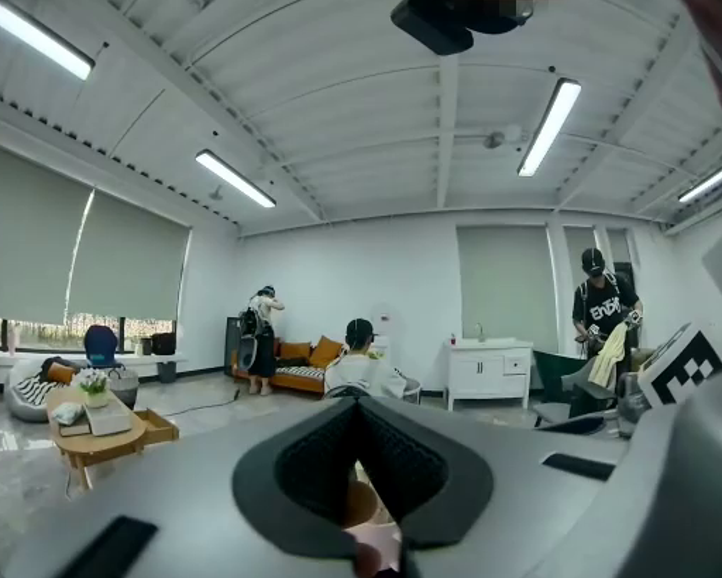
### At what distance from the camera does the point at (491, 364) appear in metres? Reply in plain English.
The camera is 2.14 metres from the point at (491, 364).

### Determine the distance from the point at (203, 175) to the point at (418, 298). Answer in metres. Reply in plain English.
~3.40 metres

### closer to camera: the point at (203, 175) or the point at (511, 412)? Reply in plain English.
The point at (511, 412) is the nearer one.

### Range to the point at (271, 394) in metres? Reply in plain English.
It's about 2.52 metres away.

